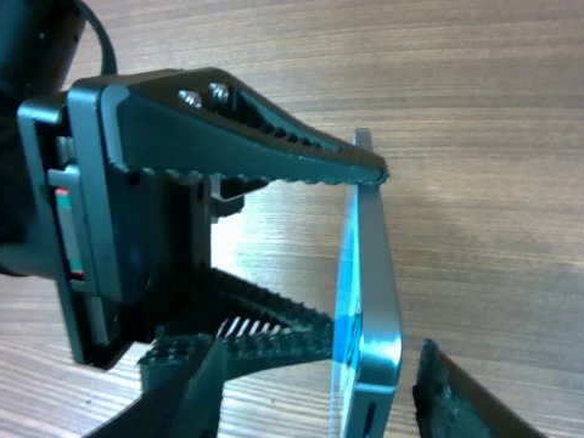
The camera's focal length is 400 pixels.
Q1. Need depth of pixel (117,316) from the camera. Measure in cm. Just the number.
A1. 15.4

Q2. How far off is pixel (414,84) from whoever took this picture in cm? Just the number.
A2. 39.5

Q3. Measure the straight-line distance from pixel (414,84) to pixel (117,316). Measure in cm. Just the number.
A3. 35.4

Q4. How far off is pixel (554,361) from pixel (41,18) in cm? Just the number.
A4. 40.9

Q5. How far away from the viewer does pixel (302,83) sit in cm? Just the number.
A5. 43.1

